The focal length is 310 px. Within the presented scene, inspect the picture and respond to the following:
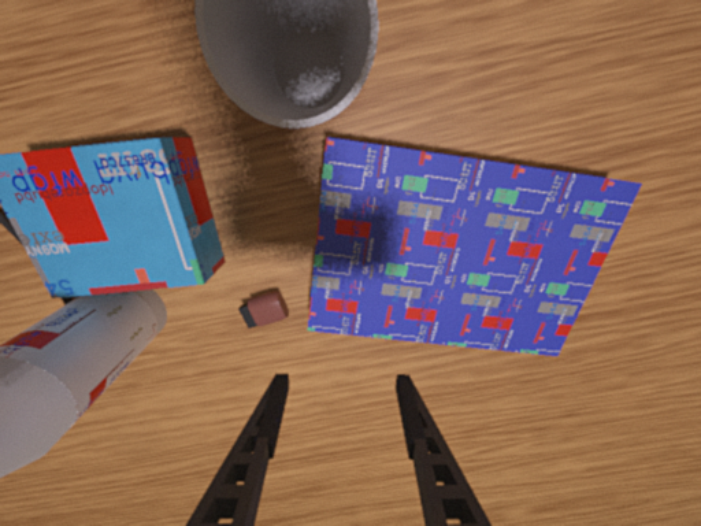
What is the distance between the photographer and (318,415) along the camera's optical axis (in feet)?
1.023

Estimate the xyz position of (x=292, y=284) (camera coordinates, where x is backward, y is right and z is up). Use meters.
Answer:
(-0.254, -0.048, -0.018)

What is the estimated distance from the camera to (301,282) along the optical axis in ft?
0.832

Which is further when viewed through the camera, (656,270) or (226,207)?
(656,270)

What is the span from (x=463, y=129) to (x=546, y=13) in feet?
0.254

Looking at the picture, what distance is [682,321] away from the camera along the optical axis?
0.275 m

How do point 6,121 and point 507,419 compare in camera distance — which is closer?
point 6,121

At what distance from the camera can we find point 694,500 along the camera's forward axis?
378 millimetres

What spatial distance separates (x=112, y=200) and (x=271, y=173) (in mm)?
97

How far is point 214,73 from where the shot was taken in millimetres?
124

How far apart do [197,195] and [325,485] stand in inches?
13.59

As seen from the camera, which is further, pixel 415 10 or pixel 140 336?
pixel 140 336

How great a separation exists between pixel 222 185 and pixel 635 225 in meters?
0.318

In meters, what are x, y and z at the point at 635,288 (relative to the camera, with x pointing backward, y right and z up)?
(-0.261, 0.244, -0.022)

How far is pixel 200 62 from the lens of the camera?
0.633 feet

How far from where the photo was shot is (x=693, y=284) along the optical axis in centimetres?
26.1

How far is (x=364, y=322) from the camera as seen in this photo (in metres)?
0.236
